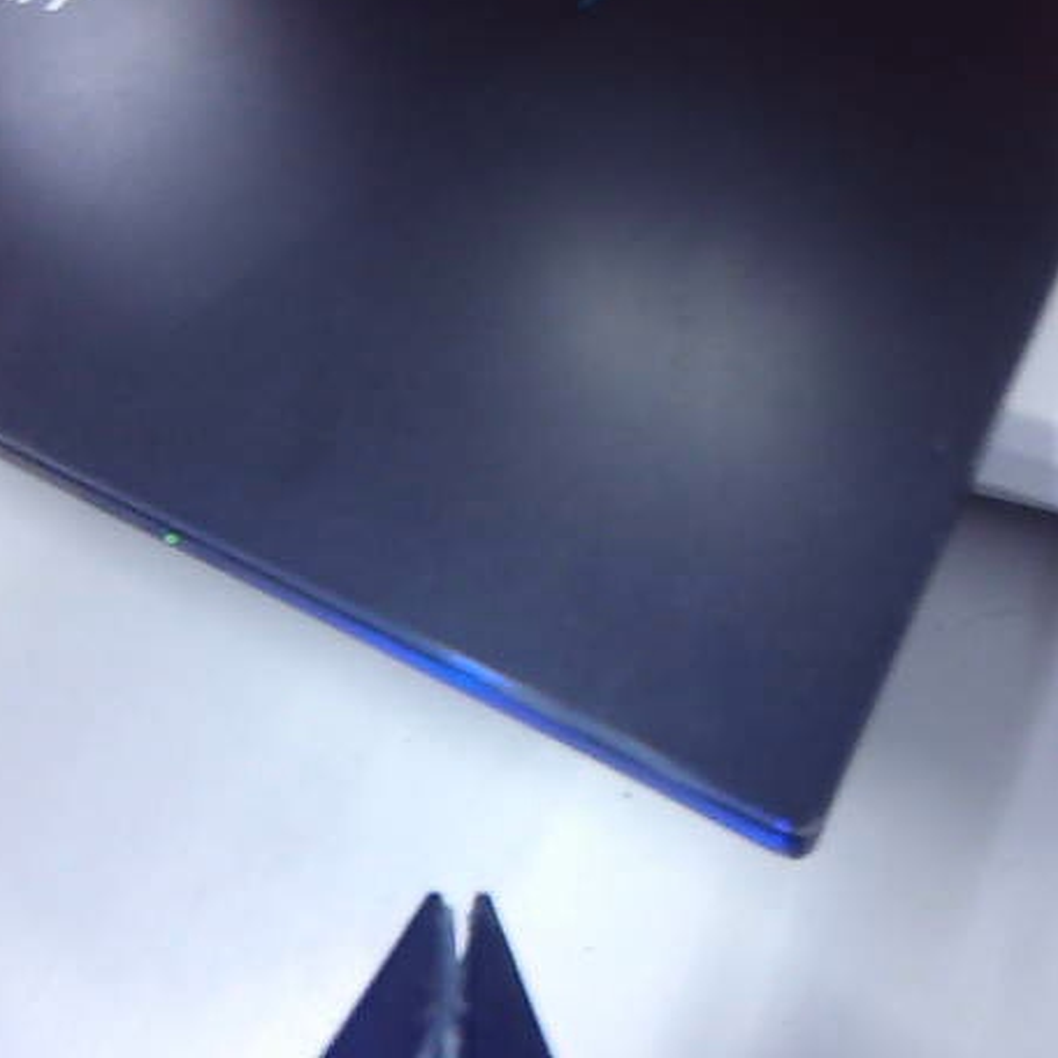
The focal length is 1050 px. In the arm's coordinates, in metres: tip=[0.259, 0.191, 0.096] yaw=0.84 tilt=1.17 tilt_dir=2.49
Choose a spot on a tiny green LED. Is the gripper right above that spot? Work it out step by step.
Tiny green LED: pixel (172, 539)
Going straight down, the gripper lands at: (579, 1037)
Gap right in the picture ≈ -0.035 m
Gap up in the picture ≈ 0.041 m
Picture right, in the arm's axes = (cos(yaw), sin(yaw)) = (cos(0.84), sin(0.84)) = (0.667, 0.745)
Picture up, in the arm's axes = (-sin(yaw), cos(yaw)) = (-0.745, 0.667)
Move = gap right · picture right + gap up · picture up = -0.035 · (0.667, 0.745) + 0.041 · (-0.745, 0.667) = (-0.054, 0.001) m
New position = tip + move = (0.259, 0.191) + (-0.054, 0.001) = (0.205, 0.192) m
Distance to move = √((-0.054)² + 0.001²) = 0.054 m
Lined up (within 0.02 m)? 0.054 ≥ 0.02, so no
